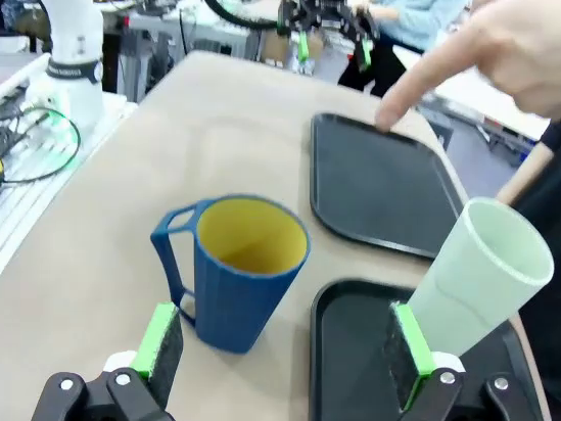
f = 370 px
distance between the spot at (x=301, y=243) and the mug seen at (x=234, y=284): 6 cm
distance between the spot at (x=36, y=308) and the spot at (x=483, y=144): 406 cm
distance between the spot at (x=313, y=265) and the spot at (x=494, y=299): 21 cm
